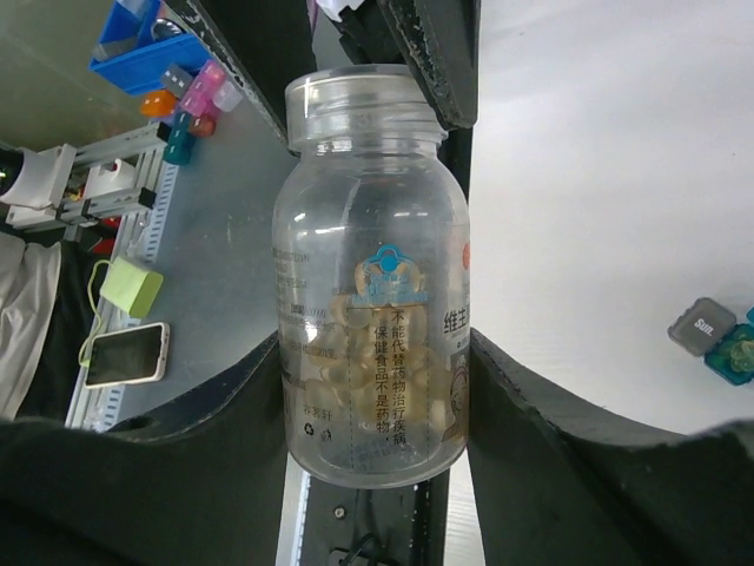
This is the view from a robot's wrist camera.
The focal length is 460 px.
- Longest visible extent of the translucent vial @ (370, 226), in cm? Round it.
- Around 10 cm long.
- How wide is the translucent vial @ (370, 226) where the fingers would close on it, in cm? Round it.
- About 5 cm across.
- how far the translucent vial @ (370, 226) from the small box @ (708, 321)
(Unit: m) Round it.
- About 0.34 m apart.
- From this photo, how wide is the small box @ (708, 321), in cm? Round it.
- About 4 cm across.
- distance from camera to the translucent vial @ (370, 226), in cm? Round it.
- That's 10 cm.
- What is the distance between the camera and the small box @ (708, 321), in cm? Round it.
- It's roughly 33 cm from the lens.
